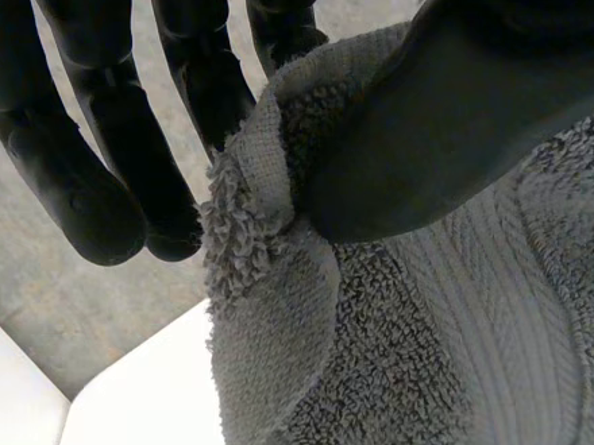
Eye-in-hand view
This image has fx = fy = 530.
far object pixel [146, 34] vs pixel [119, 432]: Pixel [146, 34]
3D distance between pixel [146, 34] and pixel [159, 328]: 15 inches
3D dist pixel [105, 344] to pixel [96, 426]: 6 inches
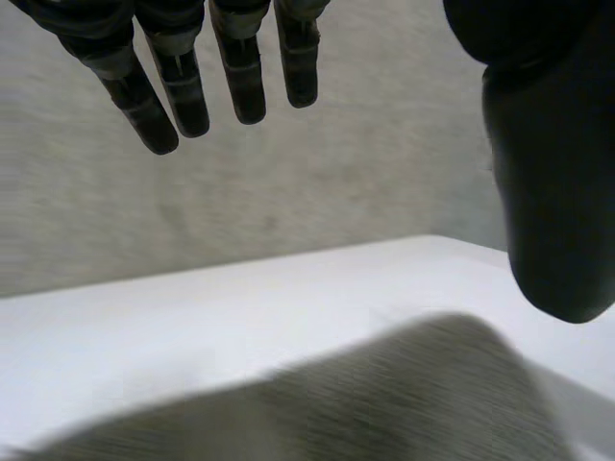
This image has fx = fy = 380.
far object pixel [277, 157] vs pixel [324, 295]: Pixel [277, 157]
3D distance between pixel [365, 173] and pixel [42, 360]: 26 inches
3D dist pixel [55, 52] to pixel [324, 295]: 21 inches
